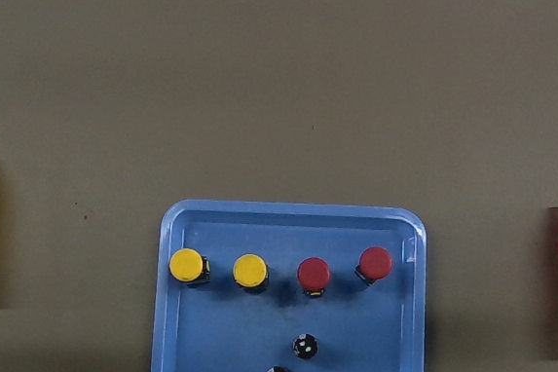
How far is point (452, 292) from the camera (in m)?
0.850
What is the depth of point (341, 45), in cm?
88.9
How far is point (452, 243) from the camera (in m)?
0.861
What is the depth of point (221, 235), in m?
0.861
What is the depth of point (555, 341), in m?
0.846
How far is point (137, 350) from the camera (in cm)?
84.8
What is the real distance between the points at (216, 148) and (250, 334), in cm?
24.9
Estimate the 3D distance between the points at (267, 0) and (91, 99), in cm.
27.0
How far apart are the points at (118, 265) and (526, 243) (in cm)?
52.5
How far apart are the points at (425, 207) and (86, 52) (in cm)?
49.5
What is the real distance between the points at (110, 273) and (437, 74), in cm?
50.2
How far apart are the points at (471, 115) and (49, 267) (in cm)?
58.5
